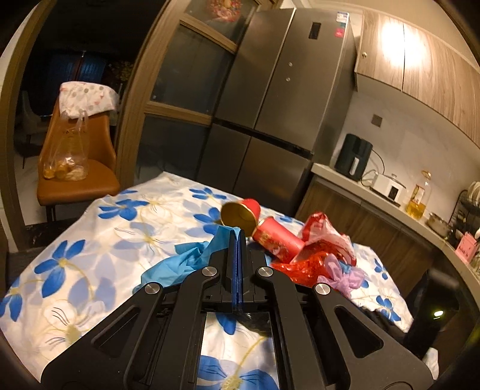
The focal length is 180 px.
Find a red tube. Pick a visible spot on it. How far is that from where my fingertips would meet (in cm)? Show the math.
Where the fingertips would meet: at (237, 238), depth ≈ 13.1 cm
Red tube: at (276, 243), depth ≈ 29.1 cm
Forward = object depth − fingertip depth = 29.1 − 13.1 = 16.0 cm
Right of the fingertips ≈ 6.4 cm
Down from the fingertips ≈ 5.2 cm
Straight-line distance = √(forward² + right² + down²) = √(16.0² + 6.4² + 5.2²) = 18.0 cm
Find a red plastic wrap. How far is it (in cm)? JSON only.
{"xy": [324, 240], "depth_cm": 30.2}
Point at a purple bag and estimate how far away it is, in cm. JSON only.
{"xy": [345, 276], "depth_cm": 23.6}
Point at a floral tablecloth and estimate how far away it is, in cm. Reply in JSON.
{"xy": [90, 240], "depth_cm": 18.8}
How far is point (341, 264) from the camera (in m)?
0.257
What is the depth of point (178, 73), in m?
0.898
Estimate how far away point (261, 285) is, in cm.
7.5
